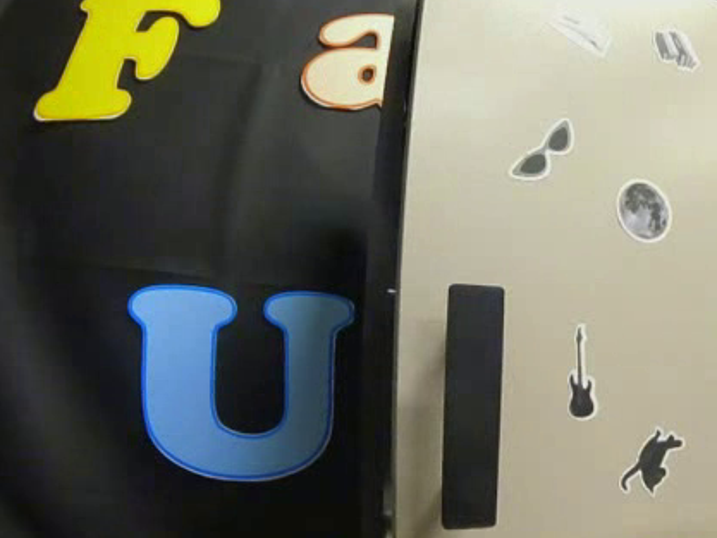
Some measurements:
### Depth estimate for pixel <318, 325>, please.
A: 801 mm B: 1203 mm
A

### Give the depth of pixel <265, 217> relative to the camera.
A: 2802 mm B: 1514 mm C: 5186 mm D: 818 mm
D

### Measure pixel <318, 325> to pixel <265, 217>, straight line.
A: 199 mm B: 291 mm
A

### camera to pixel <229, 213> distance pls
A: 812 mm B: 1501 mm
A

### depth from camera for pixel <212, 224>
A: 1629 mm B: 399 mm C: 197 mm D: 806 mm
D

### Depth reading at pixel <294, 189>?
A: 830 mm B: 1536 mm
A

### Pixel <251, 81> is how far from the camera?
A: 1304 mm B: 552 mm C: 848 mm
C

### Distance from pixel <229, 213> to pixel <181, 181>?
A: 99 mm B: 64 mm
A

